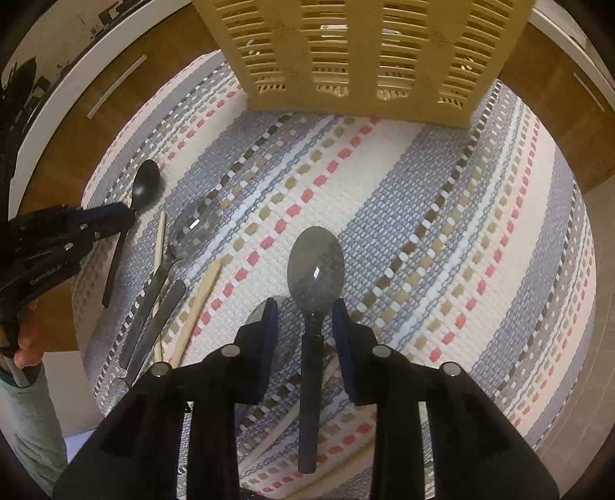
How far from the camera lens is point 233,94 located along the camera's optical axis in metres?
0.190

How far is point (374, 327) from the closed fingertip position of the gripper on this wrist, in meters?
0.042

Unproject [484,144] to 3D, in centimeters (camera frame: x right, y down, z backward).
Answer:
(14.7, -8.7, -14.0)

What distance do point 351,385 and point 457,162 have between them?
164 millimetres

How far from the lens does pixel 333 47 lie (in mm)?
103

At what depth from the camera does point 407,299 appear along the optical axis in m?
0.134

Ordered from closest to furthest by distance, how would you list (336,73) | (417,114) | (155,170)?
(336,73), (417,114), (155,170)

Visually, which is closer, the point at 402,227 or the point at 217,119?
the point at 402,227

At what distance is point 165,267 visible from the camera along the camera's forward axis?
0.533ft

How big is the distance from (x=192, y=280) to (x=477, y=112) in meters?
0.282

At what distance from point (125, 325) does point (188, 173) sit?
0.153 metres

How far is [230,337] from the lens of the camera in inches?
5.86

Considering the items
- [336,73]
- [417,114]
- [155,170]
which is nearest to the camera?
[336,73]

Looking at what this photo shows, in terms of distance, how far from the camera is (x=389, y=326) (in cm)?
13.4

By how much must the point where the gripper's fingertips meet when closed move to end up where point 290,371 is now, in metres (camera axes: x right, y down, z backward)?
(-0.011, 0.043, -0.010)

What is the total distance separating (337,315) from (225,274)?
0.084m

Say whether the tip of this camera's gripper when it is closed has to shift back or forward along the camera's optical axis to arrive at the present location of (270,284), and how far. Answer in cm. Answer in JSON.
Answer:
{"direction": "forward", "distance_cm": 2.1}

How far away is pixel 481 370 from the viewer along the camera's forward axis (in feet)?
0.378

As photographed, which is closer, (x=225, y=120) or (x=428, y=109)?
(x=428, y=109)

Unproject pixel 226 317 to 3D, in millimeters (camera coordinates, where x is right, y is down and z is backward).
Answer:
(-56, 46, -152)

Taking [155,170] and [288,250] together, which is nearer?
[288,250]

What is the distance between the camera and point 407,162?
5.86 inches

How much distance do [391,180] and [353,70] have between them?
8.0 cm

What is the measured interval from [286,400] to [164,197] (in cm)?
19.2

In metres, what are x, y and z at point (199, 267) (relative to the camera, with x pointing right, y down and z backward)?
(-0.079, 0.013, -0.162)

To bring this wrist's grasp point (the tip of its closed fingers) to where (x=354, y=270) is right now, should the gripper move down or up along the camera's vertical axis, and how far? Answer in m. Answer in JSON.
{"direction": "up", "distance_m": 0.024}

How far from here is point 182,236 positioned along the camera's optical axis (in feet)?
0.555
